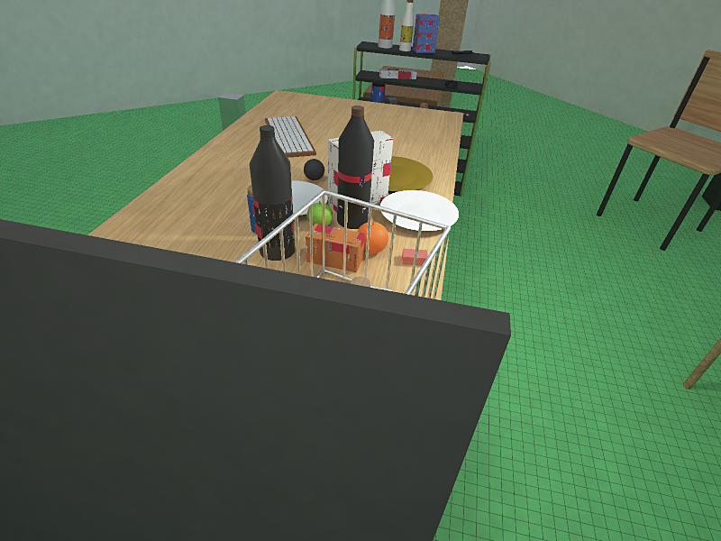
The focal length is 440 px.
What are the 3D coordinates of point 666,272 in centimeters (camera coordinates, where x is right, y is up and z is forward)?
(149.7, -1.1, 214.5)

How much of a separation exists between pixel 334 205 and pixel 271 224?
29.1 centimetres

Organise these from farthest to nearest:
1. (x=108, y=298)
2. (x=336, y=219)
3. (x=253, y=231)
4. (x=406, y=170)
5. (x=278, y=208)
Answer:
(x=406, y=170) > (x=336, y=219) > (x=253, y=231) > (x=278, y=208) > (x=108, y=298)

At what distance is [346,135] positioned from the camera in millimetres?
1048

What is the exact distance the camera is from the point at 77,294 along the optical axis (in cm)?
33.4

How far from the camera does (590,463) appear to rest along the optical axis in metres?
1.35

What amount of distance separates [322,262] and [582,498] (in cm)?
102.1

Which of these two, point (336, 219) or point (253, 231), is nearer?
point (253, 231)

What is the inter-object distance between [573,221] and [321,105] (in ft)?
5.08

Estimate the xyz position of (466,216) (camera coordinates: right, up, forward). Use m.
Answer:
(0.596, 0.302, 2.467)

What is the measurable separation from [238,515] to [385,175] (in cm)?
94.5

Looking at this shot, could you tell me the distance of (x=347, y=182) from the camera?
1.11 meters

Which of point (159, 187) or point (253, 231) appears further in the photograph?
point (159, 187)

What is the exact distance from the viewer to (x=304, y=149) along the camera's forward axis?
1.54 m

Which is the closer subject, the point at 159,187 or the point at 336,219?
the point at 336,219

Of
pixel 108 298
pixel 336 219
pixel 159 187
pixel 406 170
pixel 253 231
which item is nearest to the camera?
pixel 108 298

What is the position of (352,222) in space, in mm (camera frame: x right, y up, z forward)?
(-21, 129, 1175)

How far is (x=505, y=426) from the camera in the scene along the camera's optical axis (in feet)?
4.71

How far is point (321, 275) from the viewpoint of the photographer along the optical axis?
3.340 ft

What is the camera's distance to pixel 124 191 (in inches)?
98.45

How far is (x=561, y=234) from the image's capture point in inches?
93.23

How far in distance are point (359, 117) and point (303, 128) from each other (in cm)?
77.0

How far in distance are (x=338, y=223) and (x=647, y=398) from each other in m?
1.27
